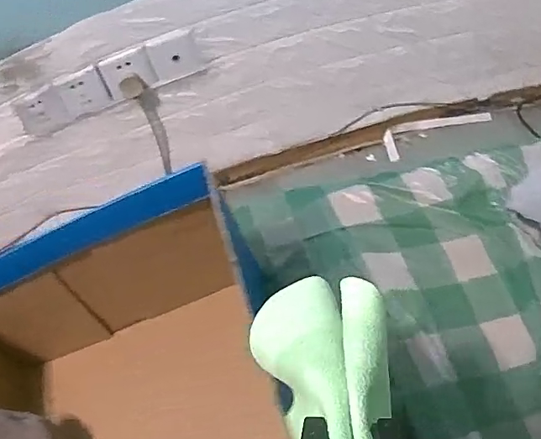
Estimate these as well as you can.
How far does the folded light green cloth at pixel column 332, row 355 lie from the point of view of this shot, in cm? 13.7cm
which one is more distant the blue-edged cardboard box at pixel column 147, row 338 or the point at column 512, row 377 the blue-edged cardboard box at pixel column 147, row 338
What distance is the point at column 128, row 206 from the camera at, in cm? 30.3cm
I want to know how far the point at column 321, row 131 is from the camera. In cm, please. 97.4cm
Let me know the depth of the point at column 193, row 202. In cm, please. 31.1cm
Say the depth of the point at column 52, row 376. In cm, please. 36.7cm
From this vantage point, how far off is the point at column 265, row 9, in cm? 78.8cm
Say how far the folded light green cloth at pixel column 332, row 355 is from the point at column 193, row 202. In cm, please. 19.1cm
